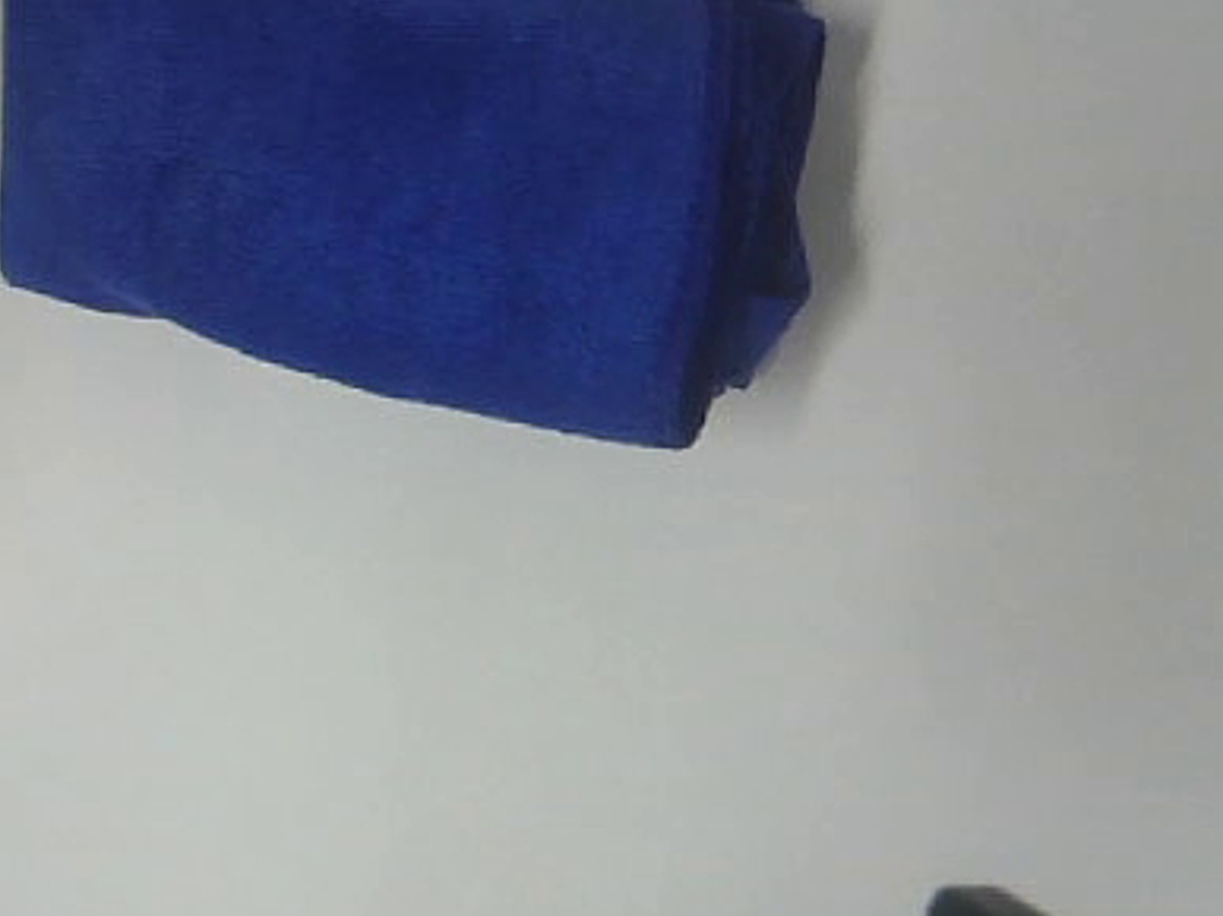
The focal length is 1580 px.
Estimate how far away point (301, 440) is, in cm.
35.8
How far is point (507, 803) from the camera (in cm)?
35.0
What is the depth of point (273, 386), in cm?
35.9
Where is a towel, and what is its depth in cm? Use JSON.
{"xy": [431, 146], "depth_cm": 28.0}
